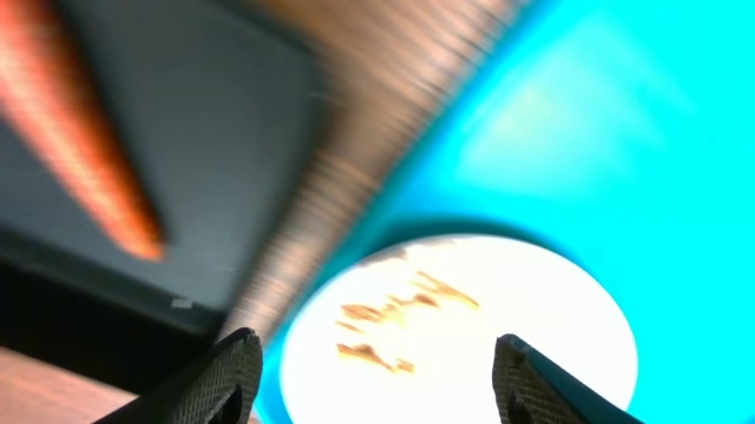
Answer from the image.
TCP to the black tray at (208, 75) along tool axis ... 10.2 centimeters.
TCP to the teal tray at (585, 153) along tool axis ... 10.1 centimeters.
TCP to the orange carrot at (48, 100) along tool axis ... 8.3 centimeters.
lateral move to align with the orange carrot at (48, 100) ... Left: 13.0 centimeters.
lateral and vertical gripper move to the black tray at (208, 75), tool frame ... Left: 7.2 centimeters / up: 5.3 centimeters.
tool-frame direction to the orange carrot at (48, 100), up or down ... Up.
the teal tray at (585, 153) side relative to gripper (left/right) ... Right.
